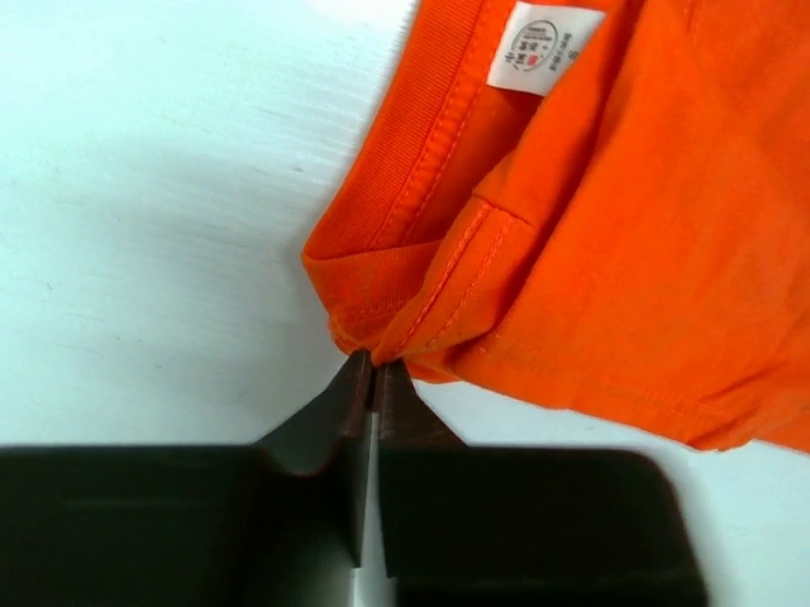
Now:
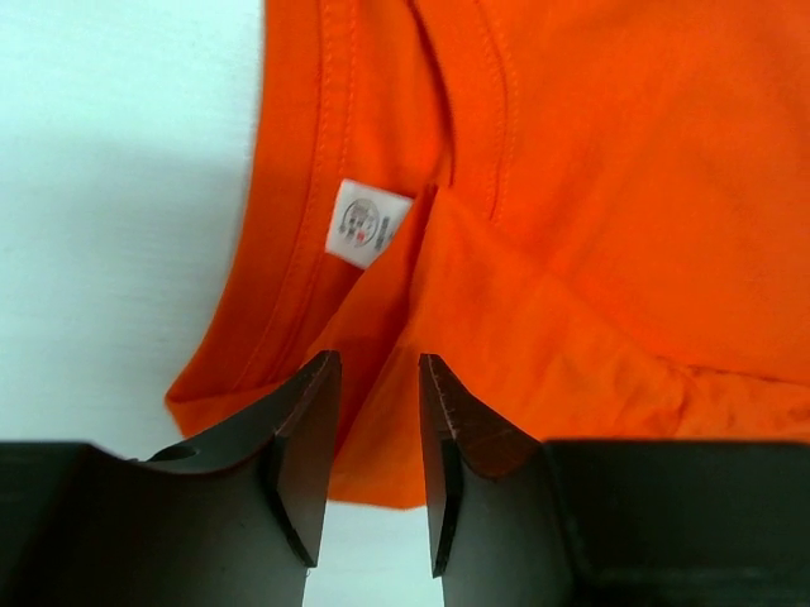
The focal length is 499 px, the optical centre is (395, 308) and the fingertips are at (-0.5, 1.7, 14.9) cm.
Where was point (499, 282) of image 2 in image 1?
[698, 116]
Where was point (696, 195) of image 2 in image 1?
out of view
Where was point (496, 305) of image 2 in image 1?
[693, 145]
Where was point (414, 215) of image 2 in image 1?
[611, 27]
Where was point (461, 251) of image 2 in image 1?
[664, 72]
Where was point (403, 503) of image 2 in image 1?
[549, 402]
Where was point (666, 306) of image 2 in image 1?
out of view
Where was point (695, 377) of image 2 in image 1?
out of view
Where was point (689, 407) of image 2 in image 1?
out of view
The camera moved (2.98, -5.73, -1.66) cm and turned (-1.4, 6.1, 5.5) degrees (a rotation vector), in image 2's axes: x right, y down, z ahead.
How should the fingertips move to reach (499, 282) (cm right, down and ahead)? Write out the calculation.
In image 1: (698, 116)
Lens distortion: small
Corrected for the turn = (698, 116) rotated by (1.4, -6.1, -5.5) degrees = (613, 88)
Shift in y = 88 − 282 = -194 px
Pixels from centre = 88 − 308 = -220 px
Depth = (focal length × move down − pixels from centre × move ahead) ÷ shift = (499 × (-5.73) − (-220) × (-1.66)) ÷ (-194) = (-2859.27 − 365.2) ÷ (-194) = -3224.47 ÷ (-194) = 16.6 cm
Right of the camera = (x − centre x) × depth ÷ focal length = (499 − 395) × 16.6 ÷ 499 = 3.5 cm
Down from the camera = (y − centre y) × depth ÷ focal length = (282 − 308) × 16.6 ÷ 499 = -0.9 cm
From the fingertips = (right, down, depth) − fingertips = (3.5, -0.9, 16.6) − (-0.5, 1.7, 14.9) = (4.0, -2.6, 1.7) cm
If I closed now, would that point be between the fingertips? no
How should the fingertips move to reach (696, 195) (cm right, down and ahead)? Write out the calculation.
In image 1: out of view, so can't triangulate
Depth ≈ 19.9 cm
Right of the camera ≈ 12.2 cm
Down from the camera ≈ -4.6 cm
From the fingertips = (right, down, depth) − fingertips = (12.2, -4.6, 19.9) − (-0.5, 1.7, 14.9) = (12.7, -6.3, 5.0) cm
If I closed now, would that point be between the fingertips? no
